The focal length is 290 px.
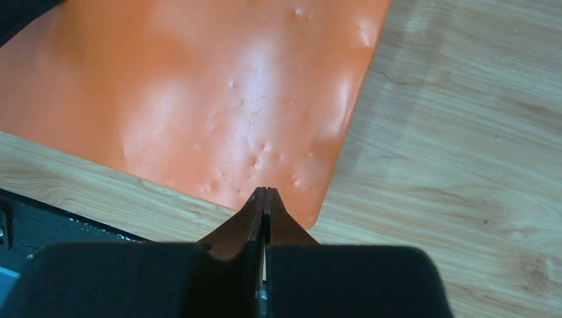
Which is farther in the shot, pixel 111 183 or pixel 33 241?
pixel 33 241

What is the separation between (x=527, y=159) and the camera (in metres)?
0.243

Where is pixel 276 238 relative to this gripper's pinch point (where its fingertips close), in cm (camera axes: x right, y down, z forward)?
(0.5, 0.4, -6.7)

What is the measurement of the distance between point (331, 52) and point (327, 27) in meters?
0.014

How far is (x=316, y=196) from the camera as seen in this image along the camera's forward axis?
0.203 meters

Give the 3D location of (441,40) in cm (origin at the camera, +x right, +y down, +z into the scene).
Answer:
(13.1, -9.4, 22.7)

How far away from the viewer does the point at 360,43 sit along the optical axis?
0.549 ft

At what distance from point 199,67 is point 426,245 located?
26.7cm

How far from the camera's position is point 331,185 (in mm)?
281

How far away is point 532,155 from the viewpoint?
24.1cm

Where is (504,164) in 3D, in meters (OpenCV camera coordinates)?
(0.198, 0.007, 0.247)

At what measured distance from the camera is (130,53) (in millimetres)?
203

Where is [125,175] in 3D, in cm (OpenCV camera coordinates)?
(-17.2, 2.1, 32.0)

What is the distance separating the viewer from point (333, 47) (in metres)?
0.173

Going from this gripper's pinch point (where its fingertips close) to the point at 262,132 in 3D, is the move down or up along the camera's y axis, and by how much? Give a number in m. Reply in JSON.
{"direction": "up", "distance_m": 0.037}

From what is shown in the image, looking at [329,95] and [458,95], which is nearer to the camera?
[329,95]

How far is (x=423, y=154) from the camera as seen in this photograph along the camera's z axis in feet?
0.841

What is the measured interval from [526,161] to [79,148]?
380 mm

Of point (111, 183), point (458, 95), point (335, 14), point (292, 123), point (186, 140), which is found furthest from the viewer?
point (111, 183)

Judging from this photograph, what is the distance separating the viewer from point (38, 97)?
22.9 cm

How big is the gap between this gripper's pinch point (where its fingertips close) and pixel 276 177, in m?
0.058

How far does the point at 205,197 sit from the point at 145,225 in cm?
16.0

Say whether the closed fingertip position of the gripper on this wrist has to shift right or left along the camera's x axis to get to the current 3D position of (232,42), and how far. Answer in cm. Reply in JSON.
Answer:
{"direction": "left", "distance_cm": 2.4}

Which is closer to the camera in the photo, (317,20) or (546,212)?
(317,20)

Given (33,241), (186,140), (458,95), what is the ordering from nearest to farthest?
(186,140) → (458,95) → (33,241)

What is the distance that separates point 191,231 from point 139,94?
0.176 meters

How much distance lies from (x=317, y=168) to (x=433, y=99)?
0.418 ft
